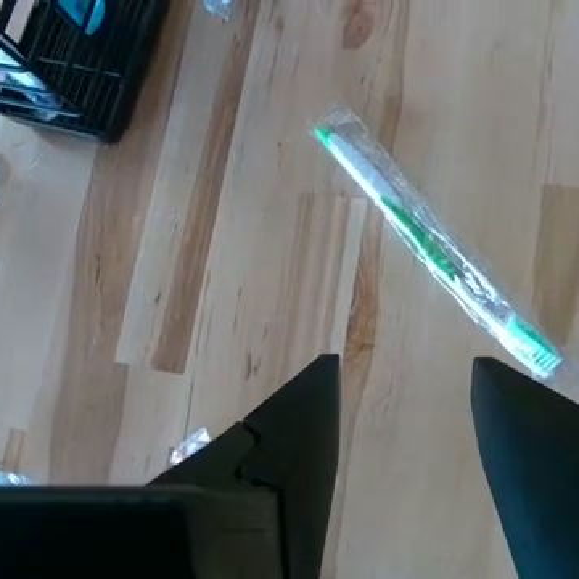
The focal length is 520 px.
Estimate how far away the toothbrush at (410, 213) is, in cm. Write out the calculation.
Physical span: about 18.8 cm
Endpoints: (327, 117), (550, 377)
Apparent span = sqrt((550 - 327)^2 + (377 - 117)^2) = 343 px
Depth = focal length * physical span / apparent span = 520 * 18.8 / 343 = 28.5 cm
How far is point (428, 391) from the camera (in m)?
0.271
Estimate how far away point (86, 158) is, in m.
0.324
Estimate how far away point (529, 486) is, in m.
0.076
